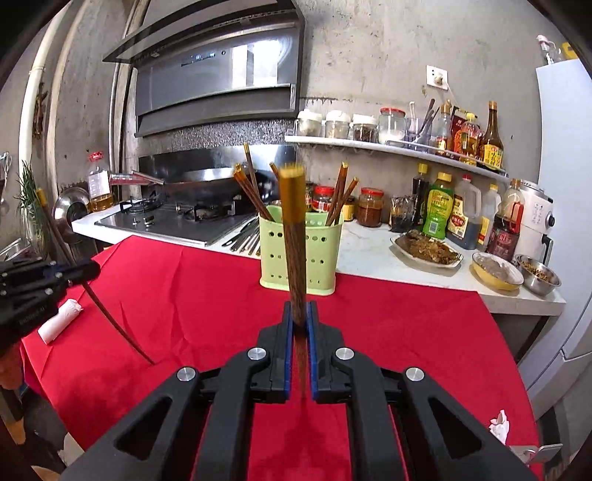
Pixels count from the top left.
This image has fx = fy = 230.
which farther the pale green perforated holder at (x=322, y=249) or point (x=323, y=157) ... Point (x=323, y=157).
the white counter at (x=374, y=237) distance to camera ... 0.696 meters.
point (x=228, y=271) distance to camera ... 0.464 meters.
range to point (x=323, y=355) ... 0.083 meters.
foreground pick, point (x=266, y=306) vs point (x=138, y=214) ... Point (x=266, y=306).
